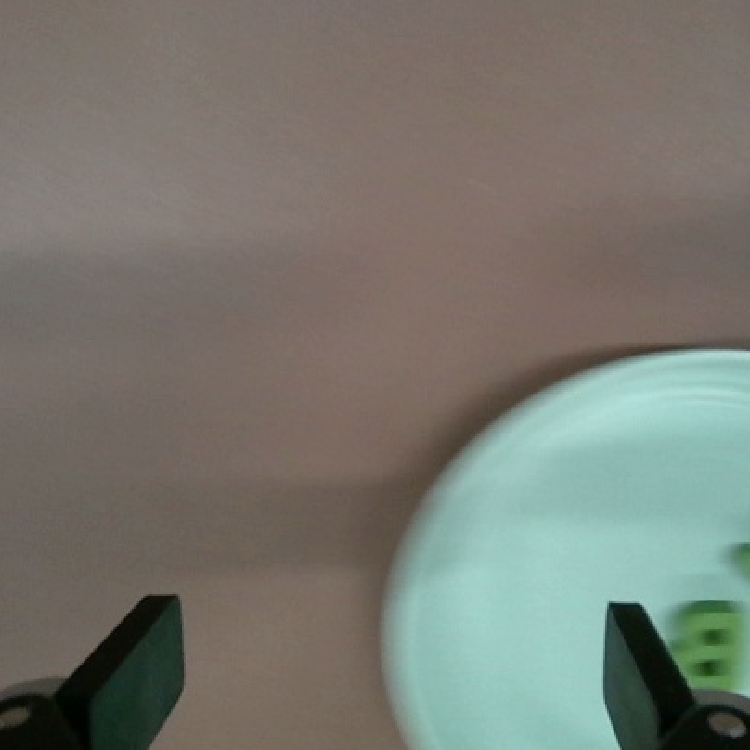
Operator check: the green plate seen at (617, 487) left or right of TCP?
Going by the photo, right.
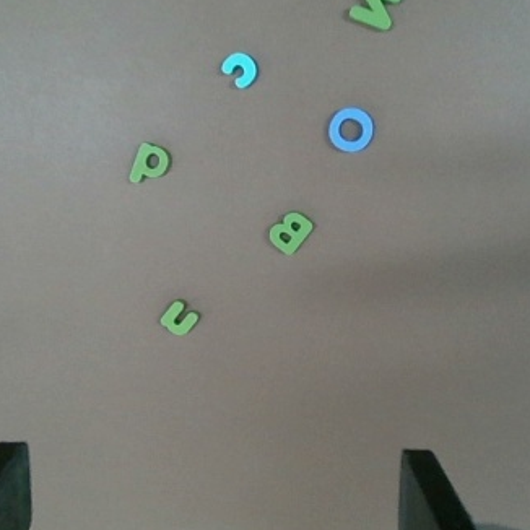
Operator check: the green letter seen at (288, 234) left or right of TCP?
Going by the photo, right.
